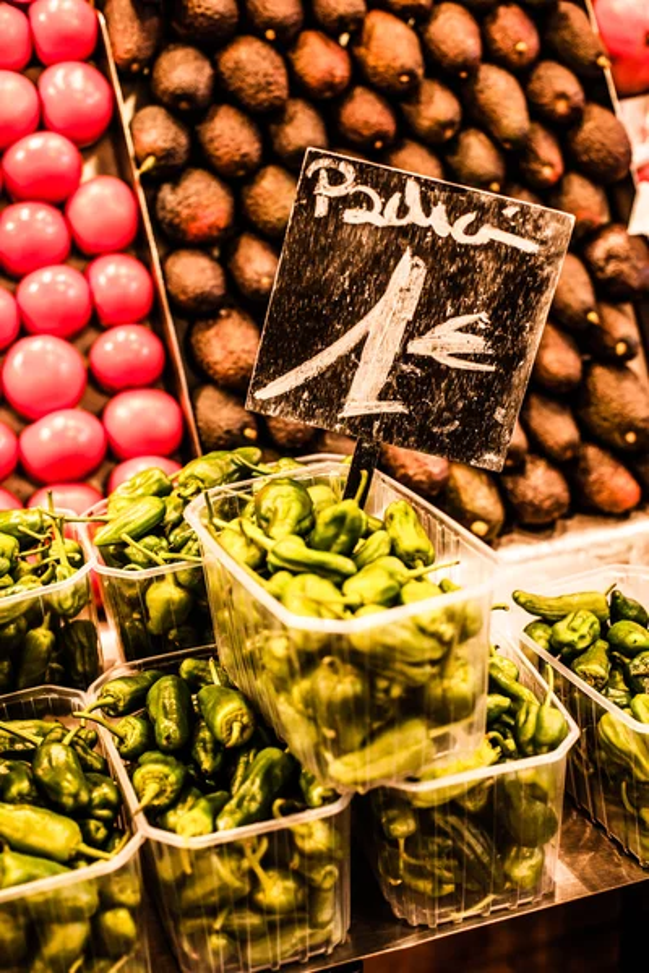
Input: Tell me which of the avocado at (390, 54) and the green pepper at (562, 605) is more distant from the lens.
Output: The avocado is the farther one.
Input: is the black sign stake at (406, 312) thinner than 3 inches across
Return a boolean.
Output: False
Input: Estimate, in the real 3D scene, the distance from the black sign stake at (406, 312) to the clear plastic container at (357, 657). A rough figure will do.
Output: They're about 8 inches apart.
Input: I'd like to know the distance between the red tomato at (75, 101) and the green pepper at (562, 605). A rough figure will do.
Output: approx 24 inches
Input: For my lab report, what is the width of the avocado at (390, 54)? A rough figure will do.
Output: Just about 2 inches.
Input: How far does the camera sit from the red tomato at (75, 101)? A rough figure will do.
Output: Its depth is about 49 inches.
Input: Give me the width of the clear plastic container at (357, 657), please. A rough figure will do.
Output: I'd estimate 5 inches.
Input: Would you mind estimating how wide the red tomato at (75, 101) is? A rough figure will do.
Output: 3 inches
